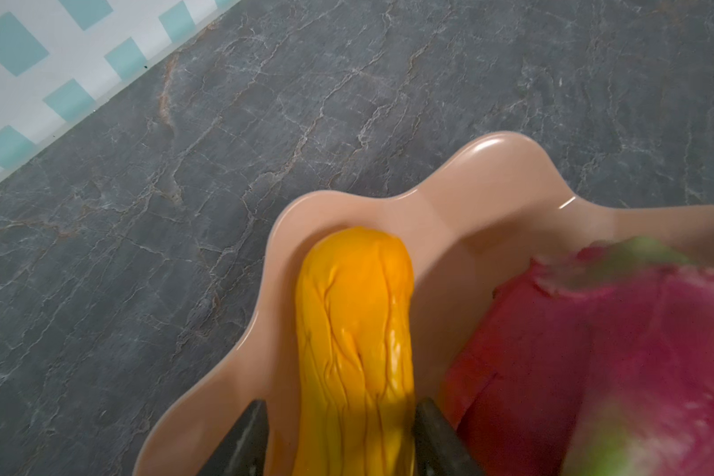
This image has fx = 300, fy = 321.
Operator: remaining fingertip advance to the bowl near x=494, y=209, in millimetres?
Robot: about 78 mm
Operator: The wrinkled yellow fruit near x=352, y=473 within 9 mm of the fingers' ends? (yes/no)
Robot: no
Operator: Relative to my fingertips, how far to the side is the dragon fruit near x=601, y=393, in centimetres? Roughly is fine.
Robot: right 7 cm
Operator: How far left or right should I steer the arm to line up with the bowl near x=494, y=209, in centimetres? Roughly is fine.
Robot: right 8 cm
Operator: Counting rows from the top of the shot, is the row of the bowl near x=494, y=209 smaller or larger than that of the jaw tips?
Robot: smaller
